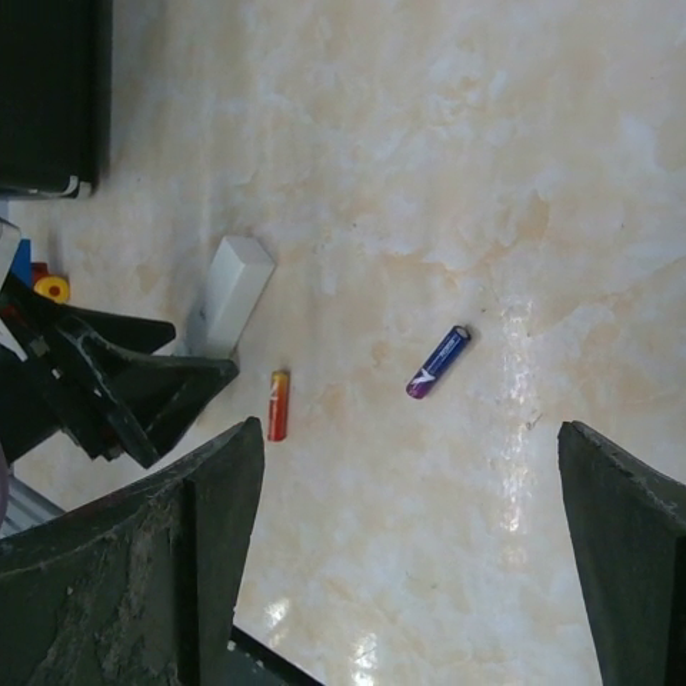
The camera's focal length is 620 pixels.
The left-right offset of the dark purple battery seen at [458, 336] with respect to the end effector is 1.9 cm right.
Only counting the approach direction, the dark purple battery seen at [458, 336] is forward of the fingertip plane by 11.1 cm.
